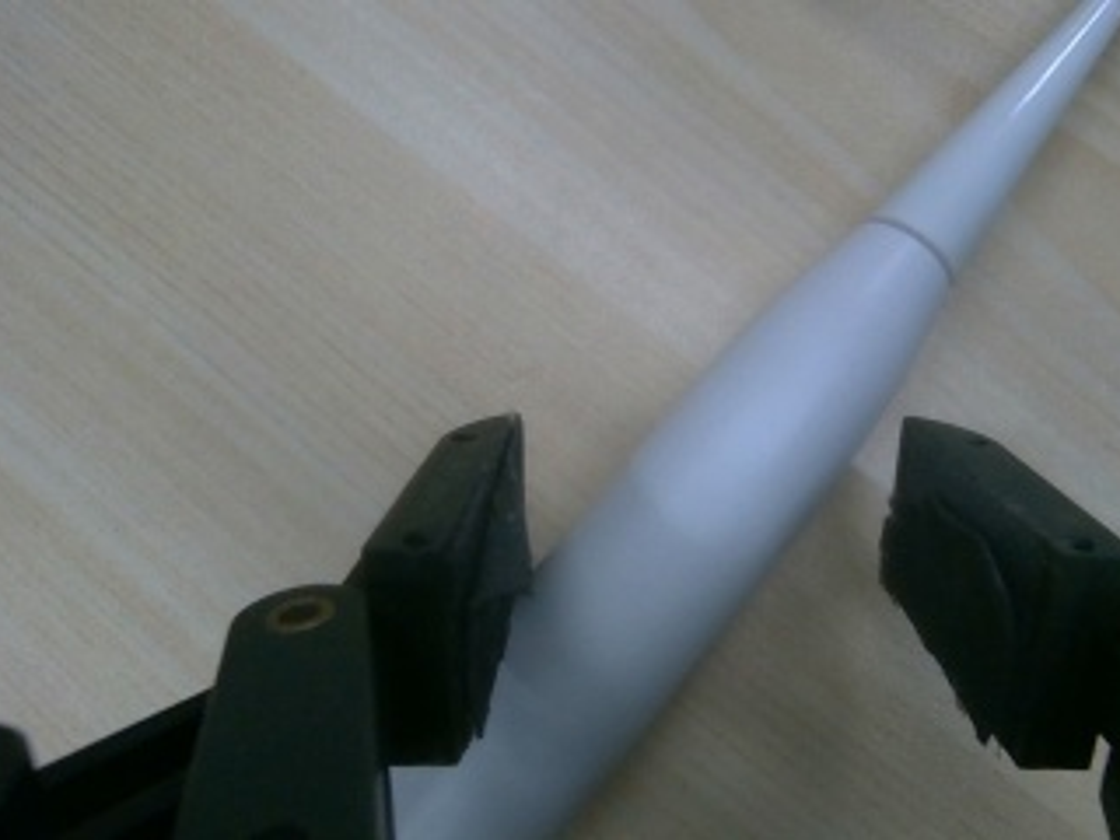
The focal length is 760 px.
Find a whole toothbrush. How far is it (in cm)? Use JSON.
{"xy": [649, 579], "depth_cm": 10.8}
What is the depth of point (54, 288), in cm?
13.0
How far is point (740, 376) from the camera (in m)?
0.117
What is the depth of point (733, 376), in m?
0.118
